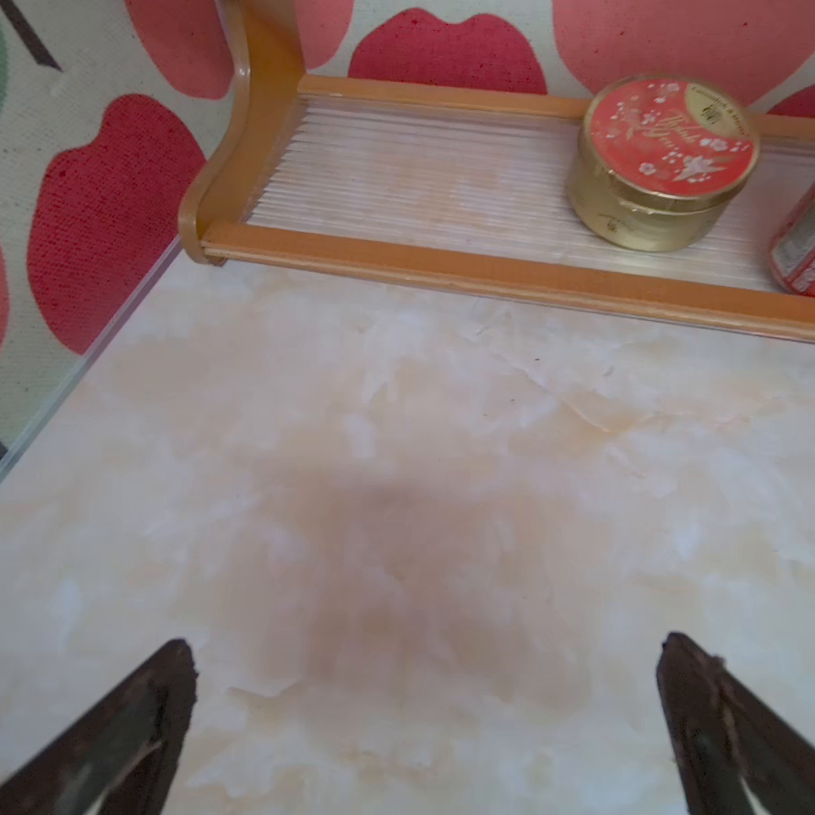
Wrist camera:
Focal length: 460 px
After exchanging the two side halves of this picture, would the right half contain the tin at (663, 162)?
No.
If this photo were flipped top to bottom, which half would the tin at (663, 162) appear in, left or right?
Right.
